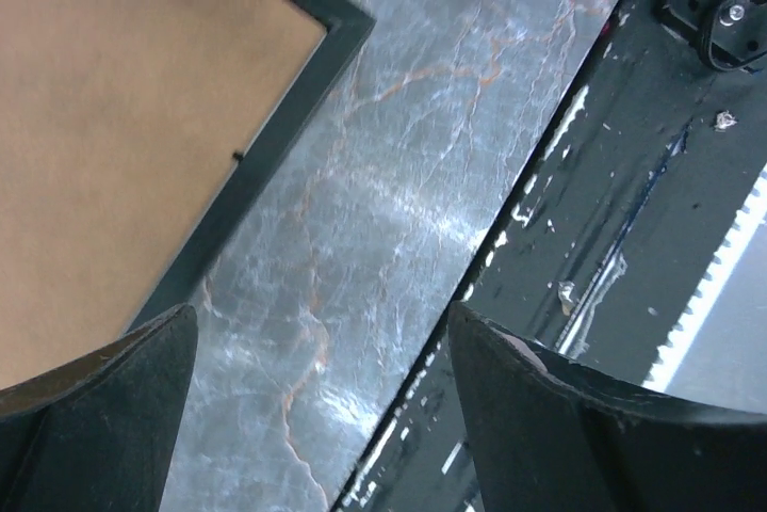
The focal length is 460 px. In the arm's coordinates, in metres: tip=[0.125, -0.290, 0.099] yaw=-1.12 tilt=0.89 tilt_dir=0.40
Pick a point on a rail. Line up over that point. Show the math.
Rail: at (635, 193)
Spot straight below the gripper: (311, 294)
Gap right in the picture ≈ 0.178 m
Gap up in the picture ≈ 0.053 m
Picture right, in the arm's axes = (cos(yaw), sin(yaw)) = (cos(-1.12), sin(-1.12)) = (0.436, -0.900)
Picture up, in the arm's axes = (-sin(yaw), cos(yaw)) = (0.900, 0.436)
Move = gap right × picture right + gap up × picture up = 0.178 × (0.436, -0.900) + 0.053 × (0.900, 0.436) = (0.125, -0.137) m
Target = tip + move = (0.125, -0.290) + (0.125, -0.137) = (0.250, -0.427) m
Length of the move = √(0.125² + (-0.137)²) = 0.185 m
Lined up before the move (within 0.02 m)? 0.185 ≥ 0.02, so no
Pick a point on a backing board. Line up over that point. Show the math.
Backing board: at (29, 159)
Spot straight below the gripper: (311, 294)
Gap right in the picture ≈ -0.132 m
Gap up in the picture ≈ 0.066 m
Picture right, in the arm's axes = (cos(yaw), sin(yaw)) = (cos(-1.12), sin(-1.12)) = (0.436, -0.900)
Picture up, in the arm's axes = (-sin(yaw), cos(yaw)) = (0.900, 0.436)
Move = gap right × picture right + gap up × picture up = -0.132 × (0.436, -0.900) + 0.066 × (0.900, 0.436) = (0.002, 0.148) m
Target = tip + move = (0.125, -0.290) + (0.002, 0.148) = (0.127, -0.142) m
Length of the move = √(0.002² + 0.148²) = 0.148 m
Lined up before the move (within 0.02 m)? 0.148 ≥ 0.02, so no
